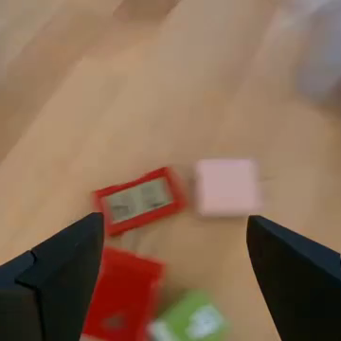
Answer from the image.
Compute the x-y correction (end-effector frame, no approach) needed to point the gripper at the green block near (x=188, y=317). (Unit: centimeters) No need to be exact. 2 centimeters to the right, then 9 centimeters down.
What is the projected distance from the fingertips to the green block near (x=188, y=317) along the approach direction? (Unit: centimeters) No need to be exact. 5 centimeters.
Is the flat red block near (x=140, y=200) leftward or rightward of the gripper? Left.
Should you shift left or right to be lined up with the pink block near (x=227, y=185)? Right.
